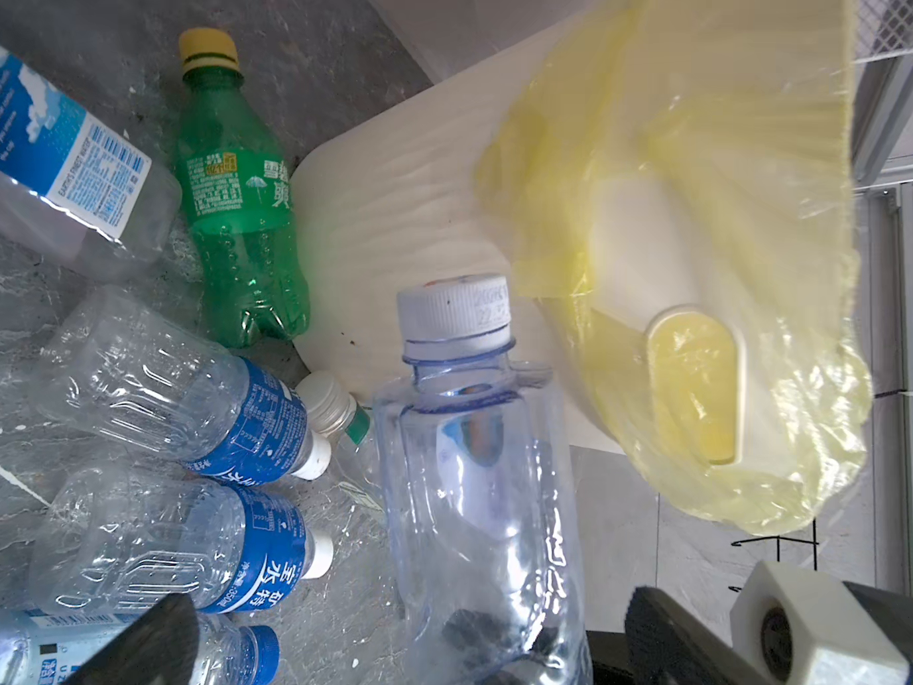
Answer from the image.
(1) Relative to the green bottle at pixel 231,168, does the gripper go toward or away from it when sliding slightly right in the camera's view?
Solution: away from
(2) Suppose the planner flips the frame vertically. Which side, right or left, holds the green bottle at pixel 231,168?
Solution: left
(3) Which side border of the image, left or right, has less space between it and the translucent yellow bag at pixel 664,163?
Solution: right
(4) Which half, bottom or top, does the blue cap at pixel 262,652 occupy after the frame is given a three-quarter turn anticlockwise?
Solution: top
(5) With the camera held level facing north, which way from centre lies the blue cap at pixel 262,652, west or east?
Solution: west
